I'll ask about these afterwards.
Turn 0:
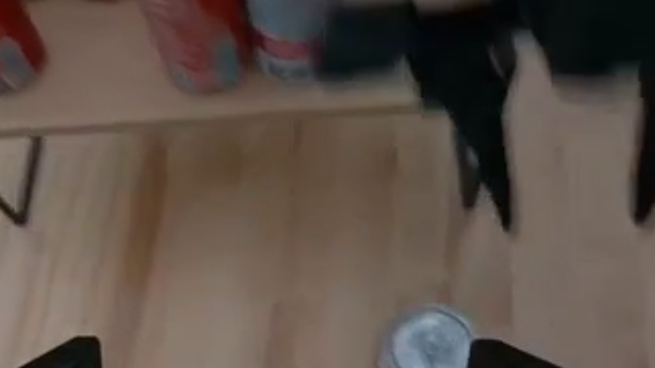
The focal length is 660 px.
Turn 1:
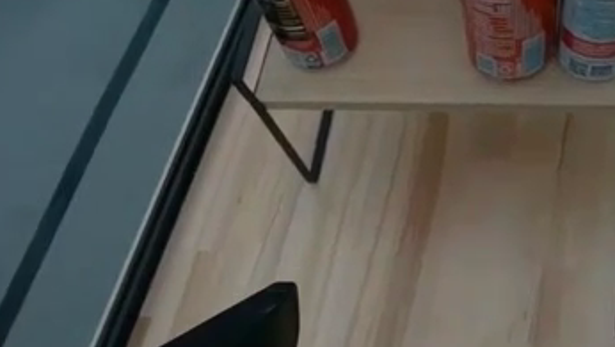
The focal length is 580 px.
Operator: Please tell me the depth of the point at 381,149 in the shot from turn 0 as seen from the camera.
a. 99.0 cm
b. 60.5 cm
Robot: b
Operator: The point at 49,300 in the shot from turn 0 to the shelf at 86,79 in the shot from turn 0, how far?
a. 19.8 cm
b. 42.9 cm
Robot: a
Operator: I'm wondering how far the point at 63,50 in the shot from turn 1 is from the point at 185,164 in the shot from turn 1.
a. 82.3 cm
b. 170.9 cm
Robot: b
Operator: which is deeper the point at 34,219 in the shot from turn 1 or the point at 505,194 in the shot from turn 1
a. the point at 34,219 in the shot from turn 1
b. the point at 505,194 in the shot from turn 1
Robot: a
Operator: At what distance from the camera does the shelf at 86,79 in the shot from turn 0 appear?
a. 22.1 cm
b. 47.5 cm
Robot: b
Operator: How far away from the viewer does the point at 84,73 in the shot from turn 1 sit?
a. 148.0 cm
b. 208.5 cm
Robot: b
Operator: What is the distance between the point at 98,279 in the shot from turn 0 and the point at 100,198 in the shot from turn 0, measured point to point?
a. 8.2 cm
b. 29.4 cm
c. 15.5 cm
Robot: a
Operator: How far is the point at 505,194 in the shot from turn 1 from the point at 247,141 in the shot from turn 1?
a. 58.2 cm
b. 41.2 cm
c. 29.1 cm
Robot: c
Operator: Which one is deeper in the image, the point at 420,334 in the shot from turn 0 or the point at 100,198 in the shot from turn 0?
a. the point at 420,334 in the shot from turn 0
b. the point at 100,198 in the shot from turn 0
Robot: b
